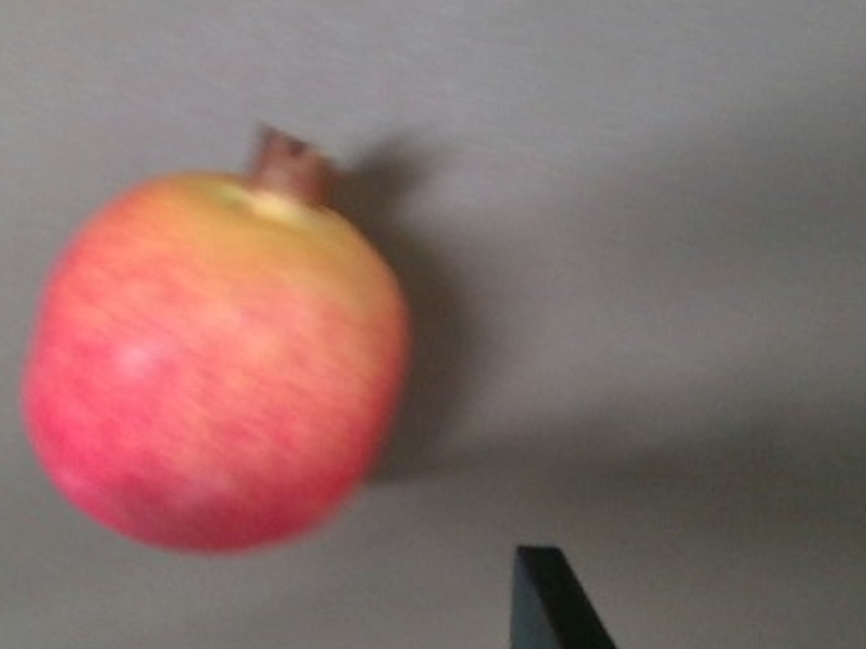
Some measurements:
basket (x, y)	Basket not found.
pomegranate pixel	(215, 367)
